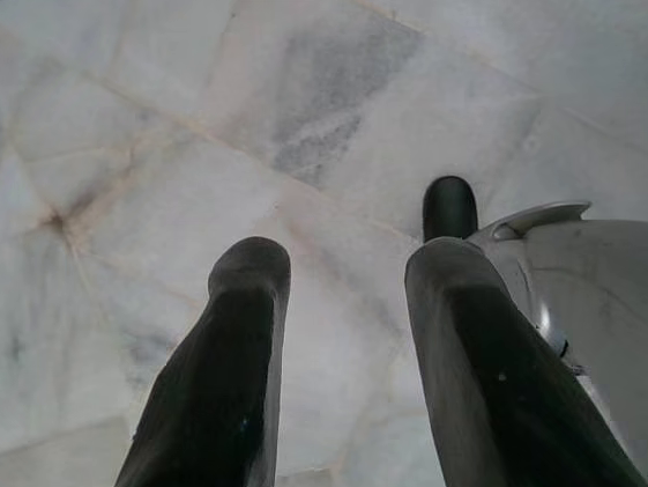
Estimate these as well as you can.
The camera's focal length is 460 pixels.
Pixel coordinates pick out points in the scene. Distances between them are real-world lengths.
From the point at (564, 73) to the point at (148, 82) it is 55 centimetres.
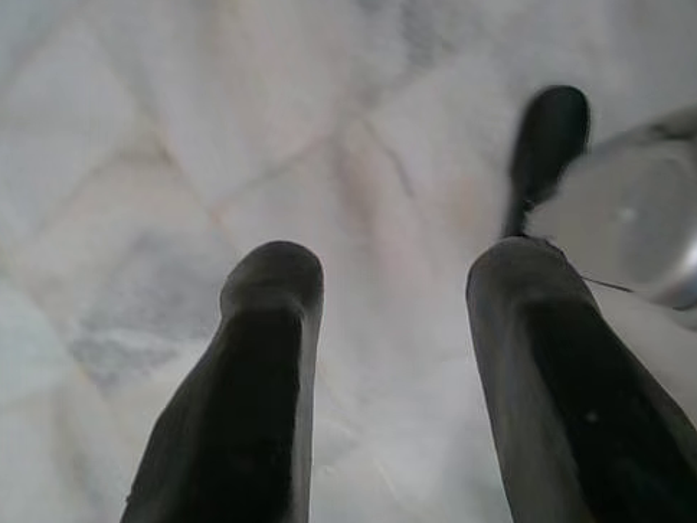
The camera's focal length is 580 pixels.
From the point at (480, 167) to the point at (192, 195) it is 31 centimetres.
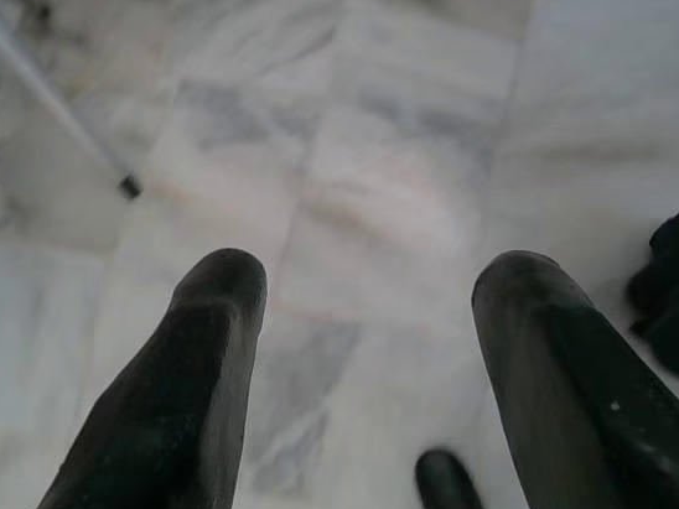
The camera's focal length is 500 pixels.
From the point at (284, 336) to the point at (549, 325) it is 64 centimetres.
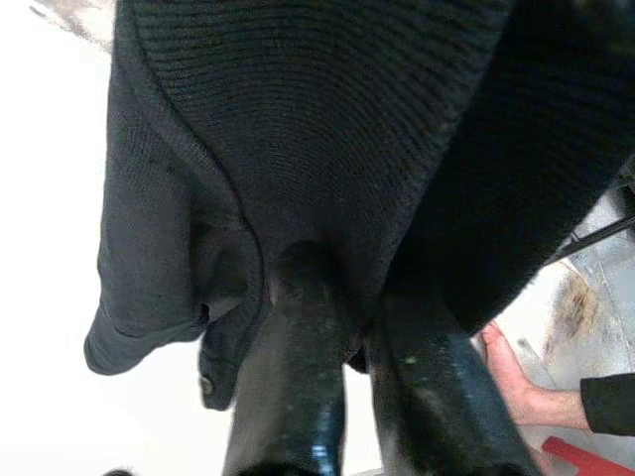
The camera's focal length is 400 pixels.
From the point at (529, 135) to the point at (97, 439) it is 69 centimetres.
